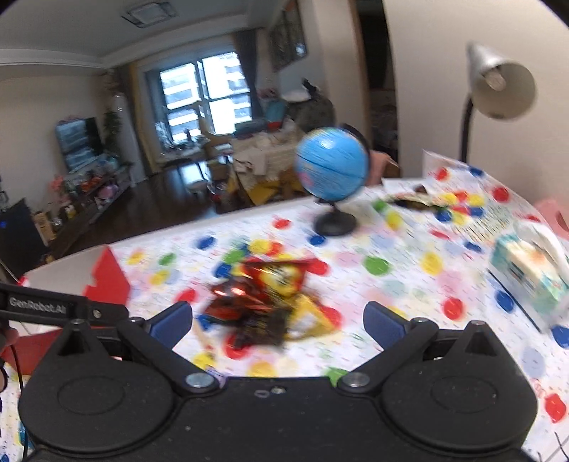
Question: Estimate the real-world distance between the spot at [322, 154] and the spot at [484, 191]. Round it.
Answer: 0.4 m.

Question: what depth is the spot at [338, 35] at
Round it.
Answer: 1.6 m.

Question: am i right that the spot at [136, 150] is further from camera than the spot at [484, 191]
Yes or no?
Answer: Yes.

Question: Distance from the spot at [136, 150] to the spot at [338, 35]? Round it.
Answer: 3.9 m.

